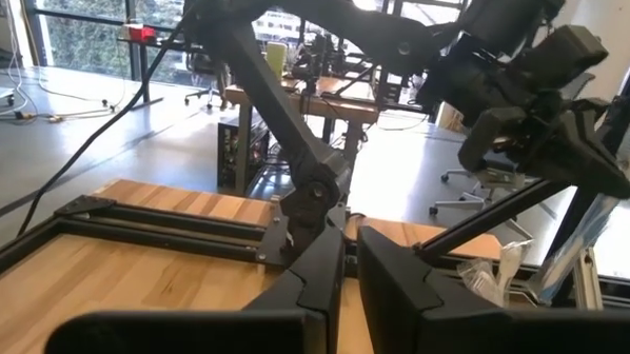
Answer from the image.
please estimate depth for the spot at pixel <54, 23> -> Approximately 4.26 m.
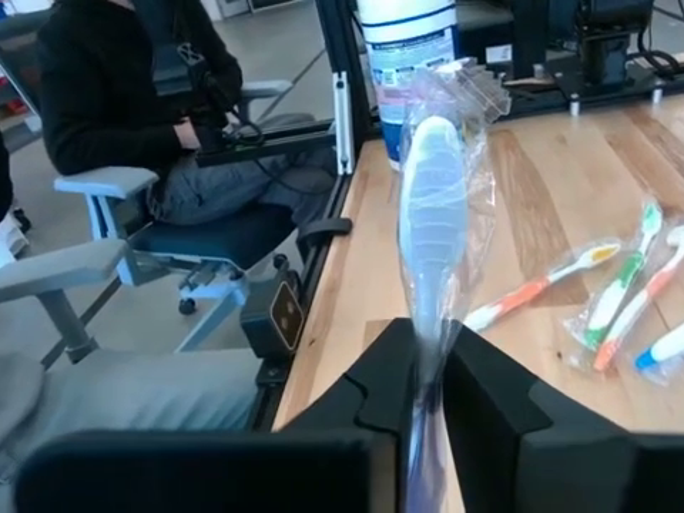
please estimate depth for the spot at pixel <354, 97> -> Approximately 0.68 m.
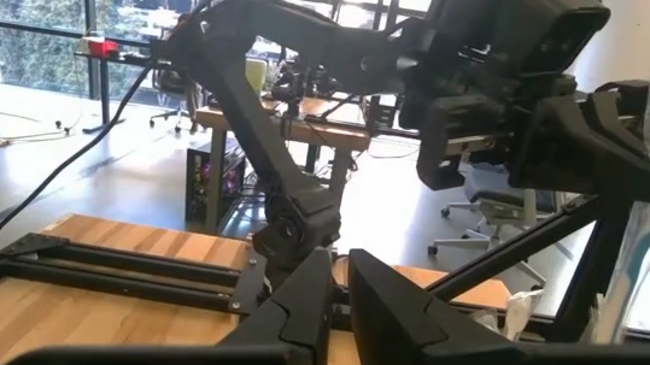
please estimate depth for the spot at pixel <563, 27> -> Approximately 0.25 m.
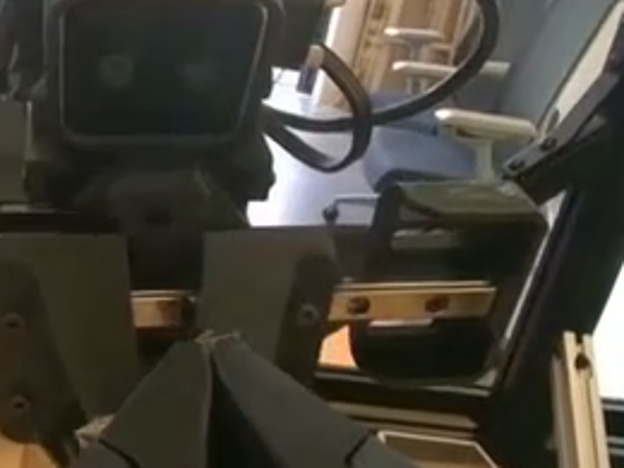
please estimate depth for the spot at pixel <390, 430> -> Approximately 0.54 m.
